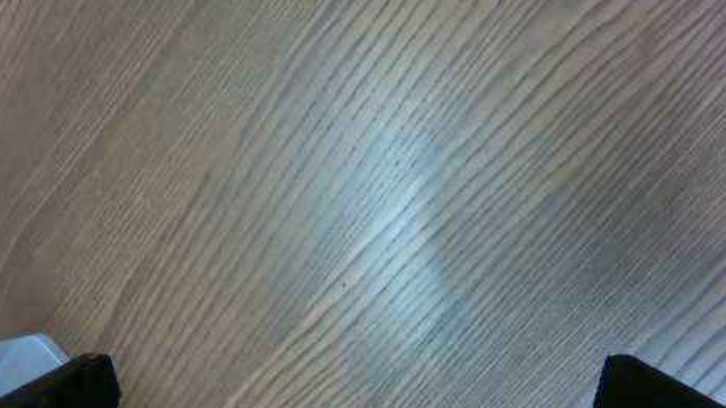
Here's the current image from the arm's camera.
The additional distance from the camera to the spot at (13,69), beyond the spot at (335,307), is 5.7 centimeters.
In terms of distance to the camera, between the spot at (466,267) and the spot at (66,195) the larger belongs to the spot at (66,195).
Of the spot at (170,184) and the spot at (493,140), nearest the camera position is the spot at (493,140).
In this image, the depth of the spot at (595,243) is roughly 31.0 centimeters.
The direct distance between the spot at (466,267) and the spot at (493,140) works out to 8.2 centimeters.
